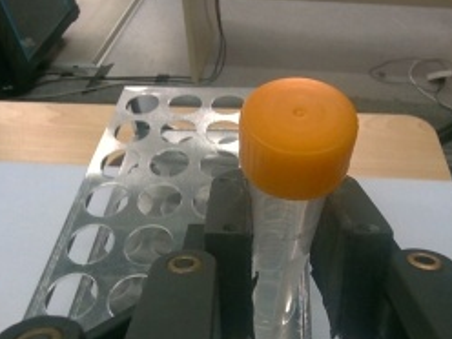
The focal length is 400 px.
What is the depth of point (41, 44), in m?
1.50
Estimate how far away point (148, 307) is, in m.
0.06
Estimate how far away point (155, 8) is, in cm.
198.1
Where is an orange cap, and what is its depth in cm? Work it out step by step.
Location: (297, 112)
Endpoints: (297, 79), (297, 199)
Apparent span = 199 - 79 = 120 px
Real span ≈ 2.0 cm
Distance from the camera = focal length · real span / apparent span = 400 · 2.0 / 120 = 6.7 cm
